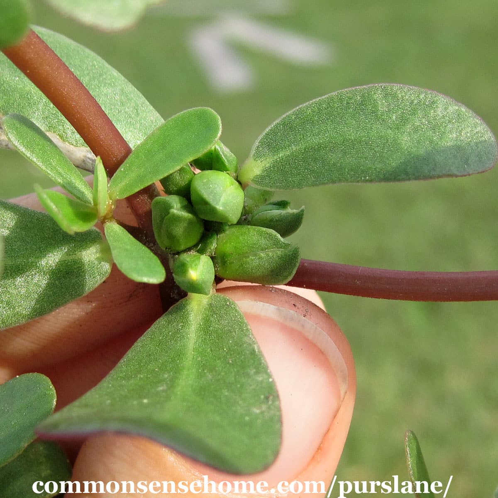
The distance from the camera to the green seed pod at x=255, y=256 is 7 centimeters.
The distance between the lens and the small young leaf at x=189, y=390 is 6 centimeters.
